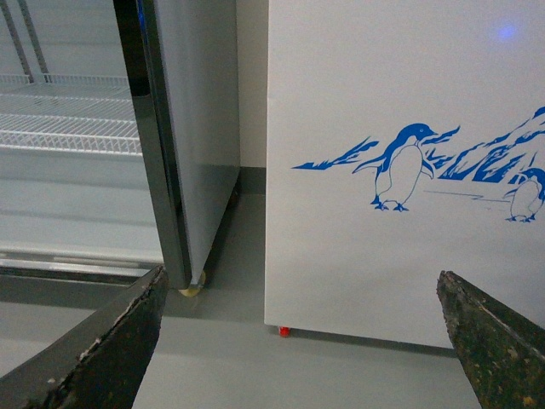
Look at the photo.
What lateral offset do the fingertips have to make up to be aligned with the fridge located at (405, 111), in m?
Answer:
Right 0.143 metres
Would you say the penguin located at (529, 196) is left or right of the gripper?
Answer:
Right
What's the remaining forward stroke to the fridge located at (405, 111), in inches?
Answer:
12.2 inches
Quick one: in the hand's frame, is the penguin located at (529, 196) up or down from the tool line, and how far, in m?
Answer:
Down 0.123 metres
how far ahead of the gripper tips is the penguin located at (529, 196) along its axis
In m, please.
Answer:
0.288 metres
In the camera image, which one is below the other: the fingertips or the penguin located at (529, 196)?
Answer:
The fingertips
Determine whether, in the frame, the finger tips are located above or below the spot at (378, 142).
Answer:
Below
